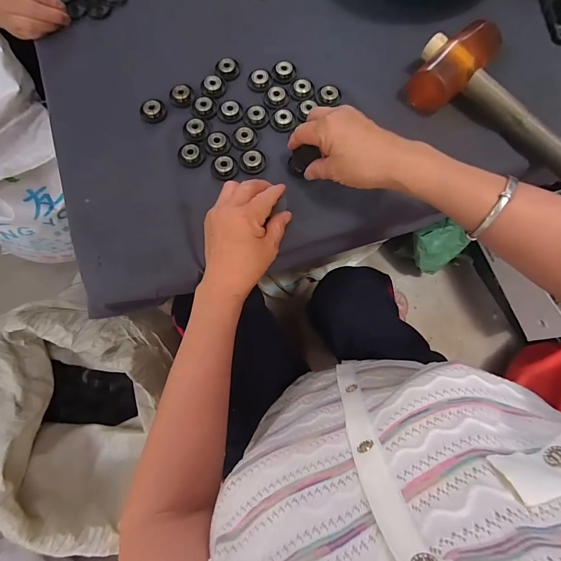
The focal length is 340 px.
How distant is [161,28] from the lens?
484 millimetres

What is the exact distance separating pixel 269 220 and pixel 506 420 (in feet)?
0.86

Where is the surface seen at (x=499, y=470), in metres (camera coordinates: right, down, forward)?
(0.113, 0.097, 0.180)

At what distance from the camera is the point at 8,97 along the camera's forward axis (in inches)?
20.94

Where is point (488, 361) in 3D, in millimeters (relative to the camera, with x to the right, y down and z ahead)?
(512, 200, 860)

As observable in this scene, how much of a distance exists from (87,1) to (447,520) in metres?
0.71

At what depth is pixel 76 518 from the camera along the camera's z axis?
0.52 meters

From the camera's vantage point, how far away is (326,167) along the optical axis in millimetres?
351

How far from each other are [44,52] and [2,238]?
1.145 ft

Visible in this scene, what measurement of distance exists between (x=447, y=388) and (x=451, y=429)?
1.62 inches

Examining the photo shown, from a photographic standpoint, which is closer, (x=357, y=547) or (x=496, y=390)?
(x=357, y=547)

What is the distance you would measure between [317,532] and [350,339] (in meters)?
0.26

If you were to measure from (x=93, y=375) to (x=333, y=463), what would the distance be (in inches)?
23.09

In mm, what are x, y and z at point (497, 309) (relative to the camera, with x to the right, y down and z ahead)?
(548, 73, 879)

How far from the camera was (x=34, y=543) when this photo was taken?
474mm

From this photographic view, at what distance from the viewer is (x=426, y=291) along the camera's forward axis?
2.972 ft

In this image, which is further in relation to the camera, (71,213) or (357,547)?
(71,213)

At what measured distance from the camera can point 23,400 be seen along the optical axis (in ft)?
1.78

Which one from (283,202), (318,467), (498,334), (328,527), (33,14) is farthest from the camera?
(498,334)

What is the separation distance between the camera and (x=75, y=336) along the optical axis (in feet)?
1.86

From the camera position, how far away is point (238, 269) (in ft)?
1.09

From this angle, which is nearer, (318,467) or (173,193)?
(318,467)

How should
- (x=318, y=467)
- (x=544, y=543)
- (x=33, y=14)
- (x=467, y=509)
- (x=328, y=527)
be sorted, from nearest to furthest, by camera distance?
(x=544, y=543), (x=467, y=509), (x=328, y=527), (x=318, y=467), (x=33, y=14)
